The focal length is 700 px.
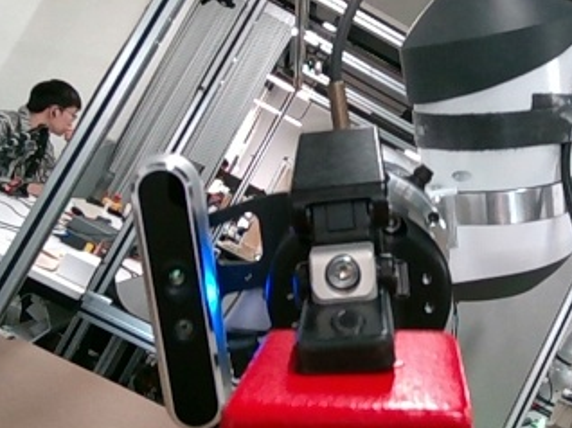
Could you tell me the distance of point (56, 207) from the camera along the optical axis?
126.0 centimetres

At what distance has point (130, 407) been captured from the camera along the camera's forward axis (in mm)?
1262

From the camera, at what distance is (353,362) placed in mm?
145

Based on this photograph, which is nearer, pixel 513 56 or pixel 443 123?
pixel 513 56

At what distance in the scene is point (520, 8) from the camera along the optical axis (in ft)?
1.361

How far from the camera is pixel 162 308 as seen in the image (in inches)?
8.42

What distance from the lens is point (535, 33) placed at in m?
0.410

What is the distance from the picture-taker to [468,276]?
0.432 metres

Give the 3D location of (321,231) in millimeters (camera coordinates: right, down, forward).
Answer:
(9, 4, 162)

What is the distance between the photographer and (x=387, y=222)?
16.8cm

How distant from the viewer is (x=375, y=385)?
0.465 feet

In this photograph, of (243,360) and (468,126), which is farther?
(468,126)

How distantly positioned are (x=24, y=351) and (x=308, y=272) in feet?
4.032

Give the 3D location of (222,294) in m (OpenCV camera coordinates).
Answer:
(-0.019, 0.025, 0.226)

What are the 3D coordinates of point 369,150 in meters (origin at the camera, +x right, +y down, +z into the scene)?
(0.021, -0.016, 0.175)

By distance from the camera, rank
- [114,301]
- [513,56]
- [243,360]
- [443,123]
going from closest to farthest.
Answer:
1. [243,360]
2. [513,56]
3. [443,123]
4. [114,301]

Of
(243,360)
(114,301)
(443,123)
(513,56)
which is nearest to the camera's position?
(243,360)

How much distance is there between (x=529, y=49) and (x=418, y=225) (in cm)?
23.4

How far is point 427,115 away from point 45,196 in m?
0.949

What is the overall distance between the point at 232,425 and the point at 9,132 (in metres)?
2.962

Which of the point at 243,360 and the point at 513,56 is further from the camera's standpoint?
the point at 513,56

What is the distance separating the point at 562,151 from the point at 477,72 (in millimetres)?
74

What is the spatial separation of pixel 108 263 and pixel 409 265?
5.823 ft
